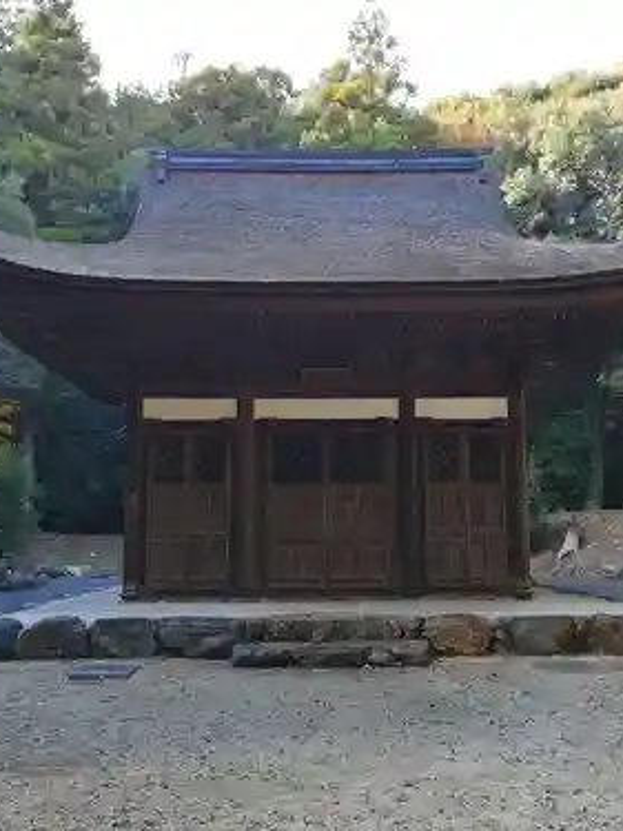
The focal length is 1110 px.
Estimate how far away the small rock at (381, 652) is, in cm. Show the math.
Edges: (366, 661), (399, 661)
Real size: about 26.5 cm
Size in the image = 399 - 366 = 33 px
Depth = focal length * real size / size in the image = 1110 * 26.5 / 33 = 891.4 cm
